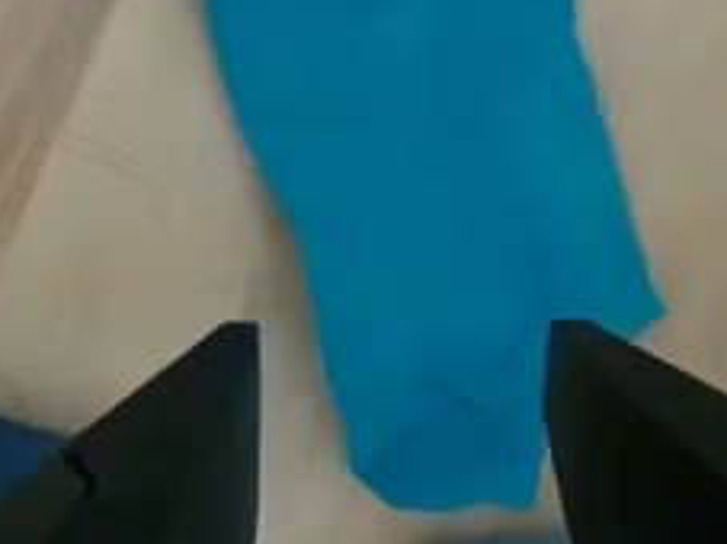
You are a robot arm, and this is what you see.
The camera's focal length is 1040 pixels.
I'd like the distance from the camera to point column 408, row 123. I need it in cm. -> 20.7 cm
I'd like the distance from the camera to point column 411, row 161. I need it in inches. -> 8.2 in
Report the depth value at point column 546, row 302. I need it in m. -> 0.220 m
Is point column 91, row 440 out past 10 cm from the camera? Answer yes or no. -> no
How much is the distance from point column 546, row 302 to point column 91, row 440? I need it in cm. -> 15.4 cm
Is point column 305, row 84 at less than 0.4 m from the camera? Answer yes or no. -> yes
